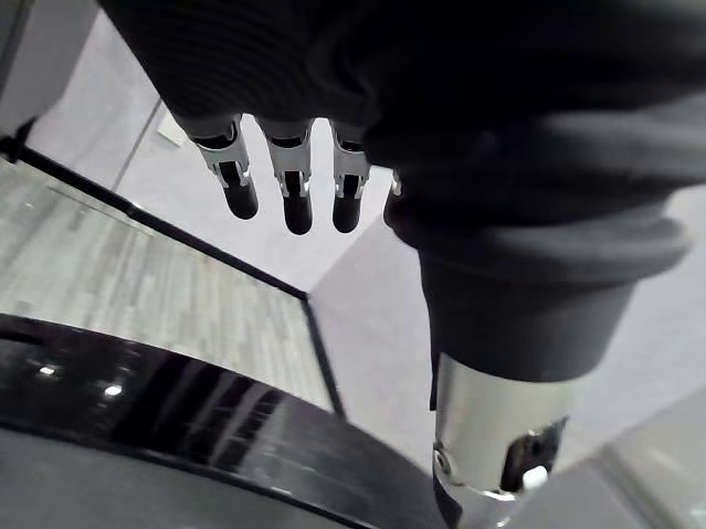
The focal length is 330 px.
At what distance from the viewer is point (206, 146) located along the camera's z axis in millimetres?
134

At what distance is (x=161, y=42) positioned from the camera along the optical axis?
6.8 centimetres

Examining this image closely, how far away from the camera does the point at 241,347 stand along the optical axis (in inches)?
42.88

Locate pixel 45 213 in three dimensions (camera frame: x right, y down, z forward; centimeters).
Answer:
(-88.2, -14.5, 98.2)

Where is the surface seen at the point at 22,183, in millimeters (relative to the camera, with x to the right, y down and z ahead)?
(-974, -237, 1007)

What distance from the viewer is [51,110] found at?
102.8cm

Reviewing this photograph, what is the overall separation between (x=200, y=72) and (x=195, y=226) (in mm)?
1413

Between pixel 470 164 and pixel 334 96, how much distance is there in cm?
3.5

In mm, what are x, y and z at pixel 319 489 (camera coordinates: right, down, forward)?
(-11, 74, 108)

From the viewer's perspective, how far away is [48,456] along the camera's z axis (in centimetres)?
10.4

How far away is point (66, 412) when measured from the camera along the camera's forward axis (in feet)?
0.315

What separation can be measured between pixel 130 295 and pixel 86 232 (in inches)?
10.44

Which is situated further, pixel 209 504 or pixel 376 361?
pixel 376 361

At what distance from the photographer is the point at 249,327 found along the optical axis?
1190 mm

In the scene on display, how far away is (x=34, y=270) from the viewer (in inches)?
32.43

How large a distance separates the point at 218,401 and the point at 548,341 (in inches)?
4.04

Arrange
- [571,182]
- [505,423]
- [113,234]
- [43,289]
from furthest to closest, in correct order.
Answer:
[113,234] → [43,289] → [505,423] → [571,182]

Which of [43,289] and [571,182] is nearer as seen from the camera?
[571,182]

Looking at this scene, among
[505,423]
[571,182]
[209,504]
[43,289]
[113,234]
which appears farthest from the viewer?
[113,234]

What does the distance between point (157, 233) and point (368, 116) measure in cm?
140.8

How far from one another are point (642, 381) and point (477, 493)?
82.0 cm

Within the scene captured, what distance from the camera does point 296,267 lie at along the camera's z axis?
1611 millimetres
